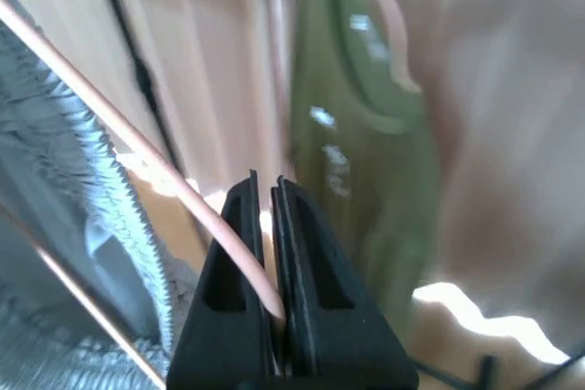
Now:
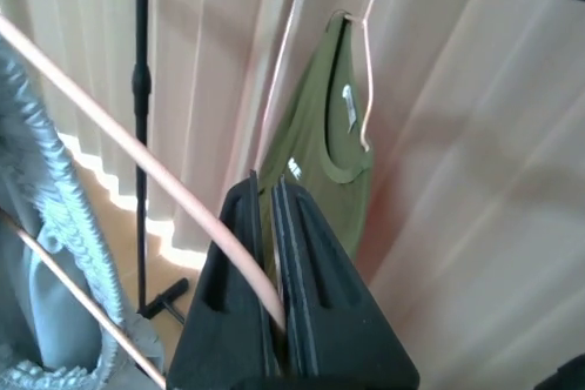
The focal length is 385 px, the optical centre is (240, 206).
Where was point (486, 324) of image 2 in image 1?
out of view
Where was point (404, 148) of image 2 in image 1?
[443, 47]
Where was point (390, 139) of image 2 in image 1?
[424, 42]
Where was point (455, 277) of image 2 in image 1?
[537, 168]
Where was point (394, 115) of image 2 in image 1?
[421, 15]
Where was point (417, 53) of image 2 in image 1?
out of view
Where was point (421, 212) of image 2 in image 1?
[480, 110]
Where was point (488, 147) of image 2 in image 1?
[547, 13]
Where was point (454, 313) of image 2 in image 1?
[544, 204]
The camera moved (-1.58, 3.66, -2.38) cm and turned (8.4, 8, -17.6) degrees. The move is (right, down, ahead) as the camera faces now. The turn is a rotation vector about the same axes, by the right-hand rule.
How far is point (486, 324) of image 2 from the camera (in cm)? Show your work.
Same point in image 1: out of view, so can't triangulate
Depth by eye ≈ 70.0 cm
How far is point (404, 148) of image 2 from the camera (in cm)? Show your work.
Same point in image 1: (443, 47)
Lens distortion: small
With the camera's turn undone = (443, 47) rotated by (-8.4, -8, 17.6) degrees = (399, 170)
Shift in y = 170 - 148 = 22 px
Pixels from centre = 170 - 206 = -36 px
Depth = (focal length × move down - pixels from centre × move ahead) / shift = (385 × 3.66 - (-36) × (-2.38)) / 22 = (1409.1 - 85.68) / 22 = 1323.42 / 22 = 60.2 cm
